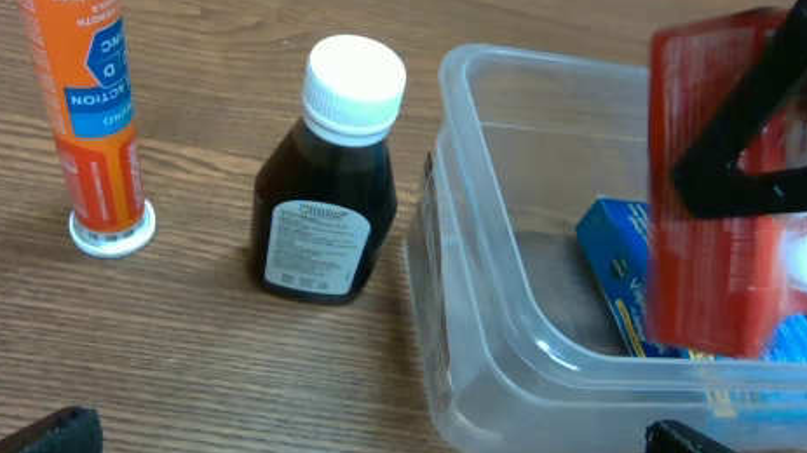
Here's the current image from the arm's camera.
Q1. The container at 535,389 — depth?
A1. 14.4 centimeters

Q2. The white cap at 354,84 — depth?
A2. 15.9 centimeters

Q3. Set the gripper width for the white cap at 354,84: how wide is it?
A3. 2.8 centimeters

